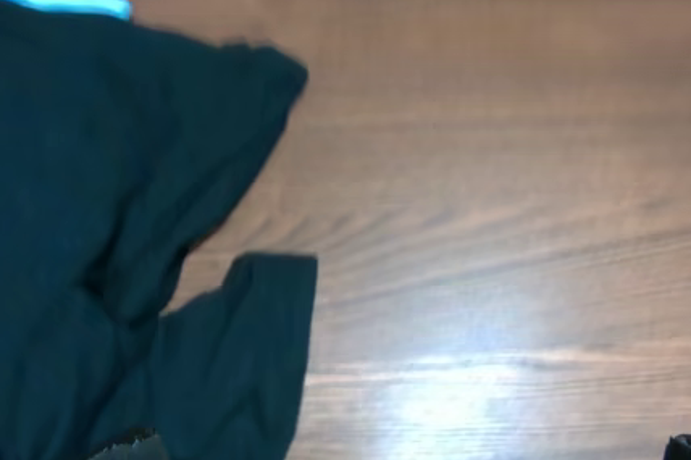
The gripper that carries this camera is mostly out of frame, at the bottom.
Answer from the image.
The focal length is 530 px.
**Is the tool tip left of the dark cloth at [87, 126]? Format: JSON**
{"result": false}

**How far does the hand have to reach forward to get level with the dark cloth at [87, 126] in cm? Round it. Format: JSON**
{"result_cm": 33}

